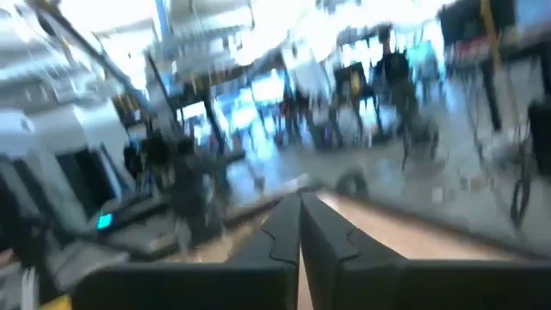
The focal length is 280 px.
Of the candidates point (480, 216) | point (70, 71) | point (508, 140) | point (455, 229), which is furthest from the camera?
point (70, 71)

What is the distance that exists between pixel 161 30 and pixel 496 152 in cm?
454.9

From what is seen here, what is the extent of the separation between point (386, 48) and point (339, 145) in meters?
1.724

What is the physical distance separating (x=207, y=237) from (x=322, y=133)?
4.453 m

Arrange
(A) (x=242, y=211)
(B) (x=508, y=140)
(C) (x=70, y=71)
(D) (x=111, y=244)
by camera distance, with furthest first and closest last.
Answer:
(C) (x=70, y=71), (B) (x=508, y=140), (A) (x=242, y=211), (D) (x=111, y=244)

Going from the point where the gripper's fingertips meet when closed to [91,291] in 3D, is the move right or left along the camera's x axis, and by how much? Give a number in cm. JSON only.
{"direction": "left", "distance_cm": 3.4}

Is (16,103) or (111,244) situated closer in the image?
(111,244)

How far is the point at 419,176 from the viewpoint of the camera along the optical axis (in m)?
2.853

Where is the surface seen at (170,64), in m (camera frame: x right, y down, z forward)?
(-1.712, -1.543, 4.643)

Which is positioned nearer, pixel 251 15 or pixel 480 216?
pixel 480 216

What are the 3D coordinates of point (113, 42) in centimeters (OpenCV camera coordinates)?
(-238.0, -169.3, 411.3)

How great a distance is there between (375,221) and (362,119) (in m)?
4.396

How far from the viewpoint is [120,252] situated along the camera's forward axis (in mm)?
689

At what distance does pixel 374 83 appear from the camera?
4498 mm

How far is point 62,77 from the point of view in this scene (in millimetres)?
4266

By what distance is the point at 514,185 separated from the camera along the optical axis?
82.41 inches

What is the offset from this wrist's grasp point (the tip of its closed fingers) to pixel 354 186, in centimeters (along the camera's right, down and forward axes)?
(20.8, 6.2, 64.5)

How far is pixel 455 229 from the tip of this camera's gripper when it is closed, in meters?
0.427

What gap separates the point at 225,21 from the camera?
179.06 inches

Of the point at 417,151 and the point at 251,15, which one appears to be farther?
the point at 251,15

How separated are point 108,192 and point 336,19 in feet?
15.432

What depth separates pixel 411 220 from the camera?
19.93 inches

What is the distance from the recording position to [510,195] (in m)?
1.995

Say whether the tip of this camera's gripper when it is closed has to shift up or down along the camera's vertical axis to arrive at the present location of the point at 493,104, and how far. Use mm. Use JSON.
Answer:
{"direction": "up", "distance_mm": 534}

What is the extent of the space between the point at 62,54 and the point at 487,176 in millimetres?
5467

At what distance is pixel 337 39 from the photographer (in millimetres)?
4547

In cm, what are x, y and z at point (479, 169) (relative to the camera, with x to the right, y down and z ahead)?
(191.3, 11.7, 256.2)
